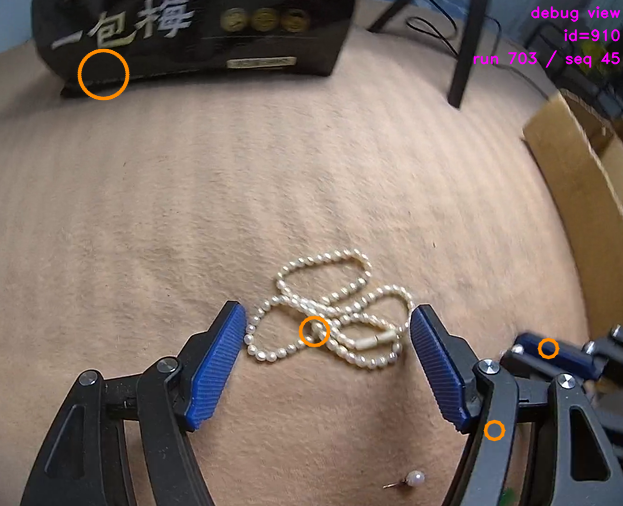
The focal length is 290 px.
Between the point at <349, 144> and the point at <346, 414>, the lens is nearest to the point at <346, 414>.
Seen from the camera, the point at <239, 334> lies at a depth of 112 millimetres.
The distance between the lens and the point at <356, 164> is 161 millimetres.
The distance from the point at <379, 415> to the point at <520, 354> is 85 millimetres.
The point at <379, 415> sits 113 millimetres from the camera.
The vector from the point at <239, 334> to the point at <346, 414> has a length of 57 millimetres.
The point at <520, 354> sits 122 millimetres from the camera.
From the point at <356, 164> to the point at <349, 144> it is 16 millimetres.
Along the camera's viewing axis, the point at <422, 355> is 103 millimetres out.
